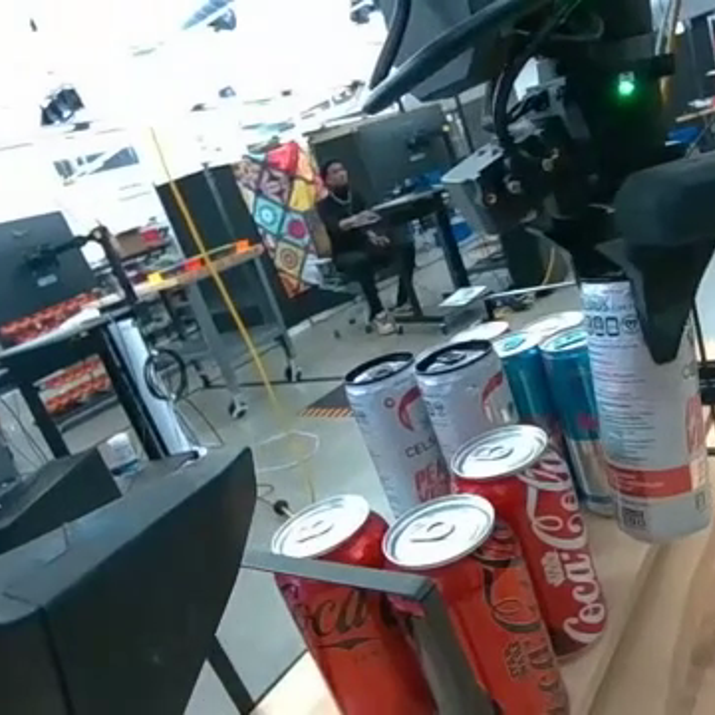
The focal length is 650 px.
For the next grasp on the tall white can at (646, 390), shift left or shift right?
right
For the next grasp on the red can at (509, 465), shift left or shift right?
right
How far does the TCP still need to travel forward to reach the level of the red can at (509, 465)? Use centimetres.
19.6 cm
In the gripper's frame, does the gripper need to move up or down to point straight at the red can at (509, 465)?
down
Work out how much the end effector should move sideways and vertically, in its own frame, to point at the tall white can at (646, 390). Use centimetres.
right: 10.3 cm; down: 7.5 cm
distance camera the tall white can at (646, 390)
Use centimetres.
34.3 cm
